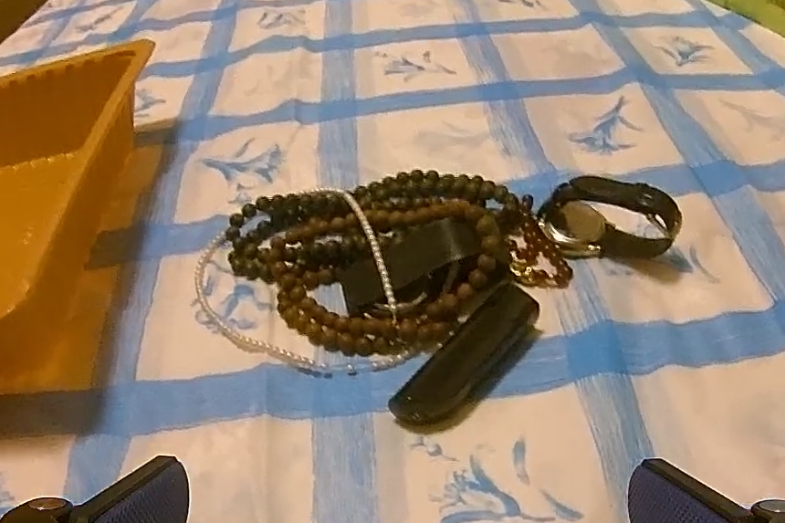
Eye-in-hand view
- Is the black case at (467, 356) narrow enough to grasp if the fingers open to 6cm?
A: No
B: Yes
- B
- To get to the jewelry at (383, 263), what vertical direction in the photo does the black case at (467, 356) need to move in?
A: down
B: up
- B
